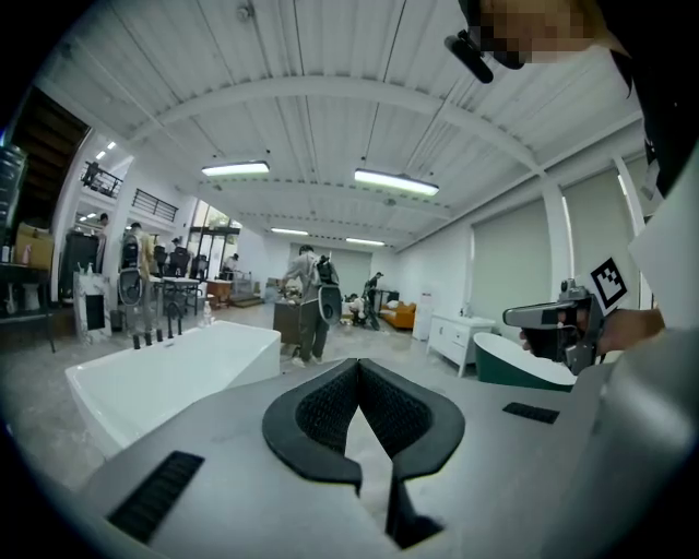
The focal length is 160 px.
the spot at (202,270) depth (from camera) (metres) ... 3.751
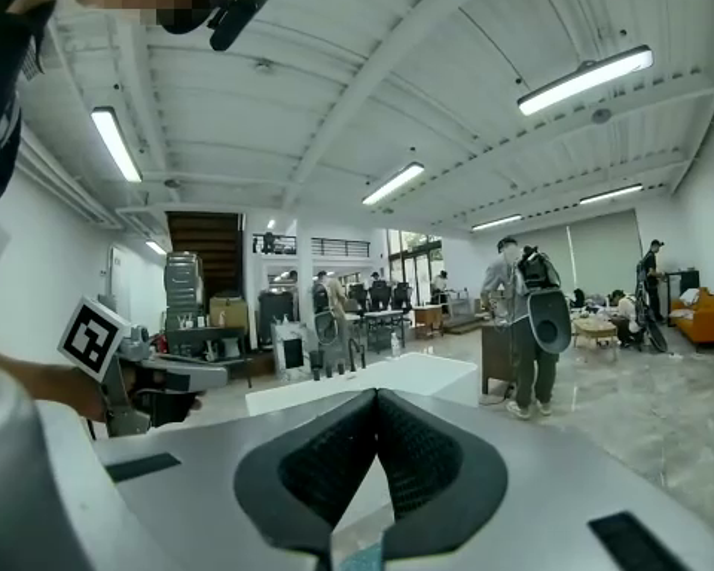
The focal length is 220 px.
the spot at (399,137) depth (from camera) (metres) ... 2.271
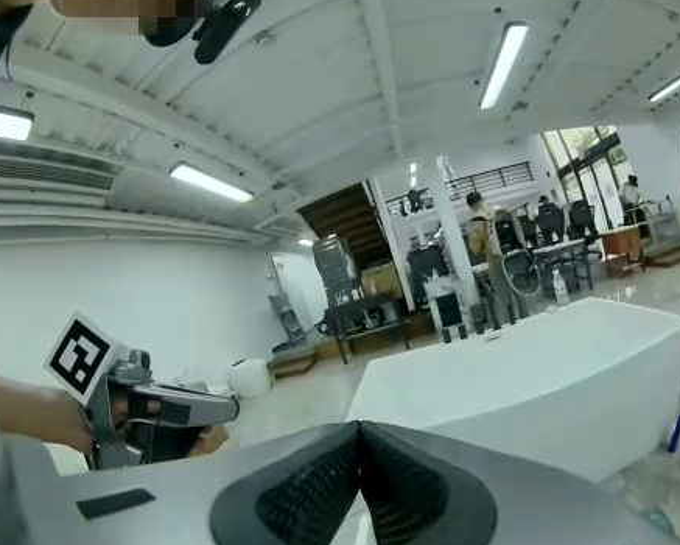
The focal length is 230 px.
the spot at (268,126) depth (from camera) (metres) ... 2.348
